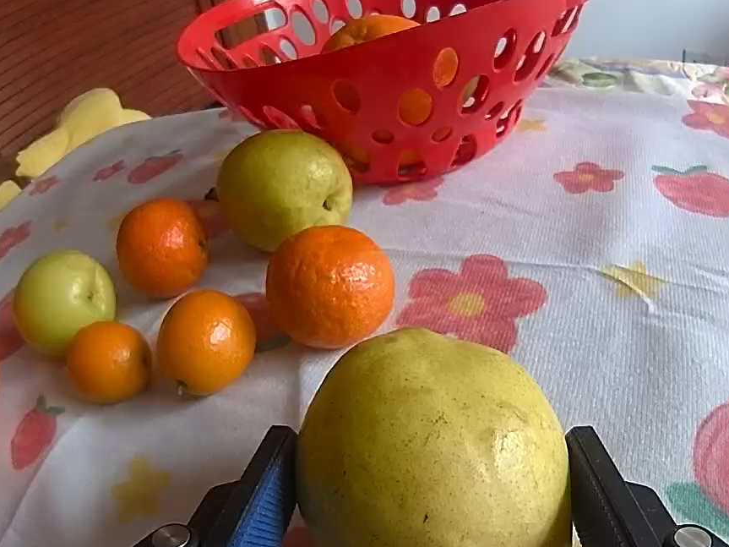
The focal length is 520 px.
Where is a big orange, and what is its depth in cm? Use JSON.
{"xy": [328, 278], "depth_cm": 16.7}
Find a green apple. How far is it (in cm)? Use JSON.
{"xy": [281, 183], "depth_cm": 20.3}
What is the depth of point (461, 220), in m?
0.241
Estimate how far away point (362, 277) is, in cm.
17.2
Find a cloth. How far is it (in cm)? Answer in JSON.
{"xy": [694, 281], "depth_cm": 19.0}
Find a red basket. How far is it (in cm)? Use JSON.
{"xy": [417, 102], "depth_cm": 21.1}
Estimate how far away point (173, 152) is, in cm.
37.5
